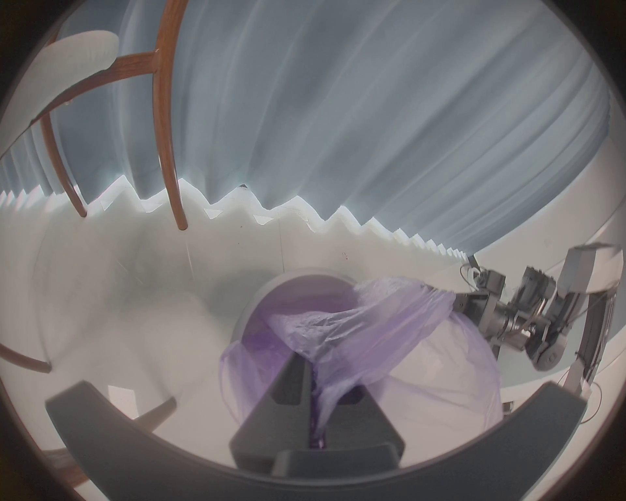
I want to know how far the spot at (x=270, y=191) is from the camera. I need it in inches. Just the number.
18.3

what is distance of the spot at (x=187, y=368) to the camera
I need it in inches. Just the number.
10.2

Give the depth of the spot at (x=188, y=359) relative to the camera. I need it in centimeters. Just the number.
26.8

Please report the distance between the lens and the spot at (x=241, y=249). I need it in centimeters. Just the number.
45.8

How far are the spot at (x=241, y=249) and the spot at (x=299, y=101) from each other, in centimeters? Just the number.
39.4

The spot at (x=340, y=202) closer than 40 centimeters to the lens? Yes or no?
No

